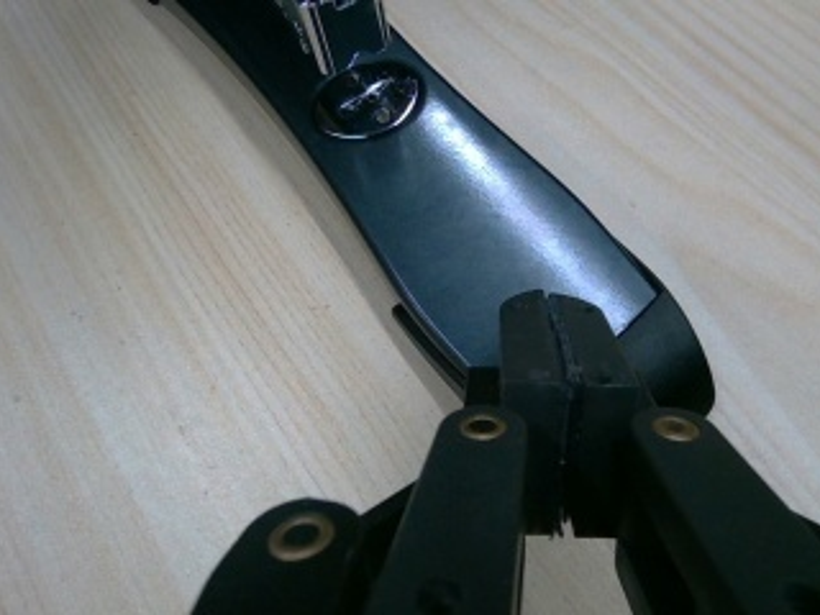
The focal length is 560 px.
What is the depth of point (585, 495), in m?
0.08
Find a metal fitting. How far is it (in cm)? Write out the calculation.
Position in the image: (365, 98)
Edges: (319, 99), (418, 99)
Span in pixels = 418 - 319 = 99 px
Real span ~ 2.5 cm
Depth = focal length * real span / span in pixels = 560 * 2.5 / 99 = 14.1 cm
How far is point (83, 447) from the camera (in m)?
0.12
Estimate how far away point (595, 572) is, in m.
0.11
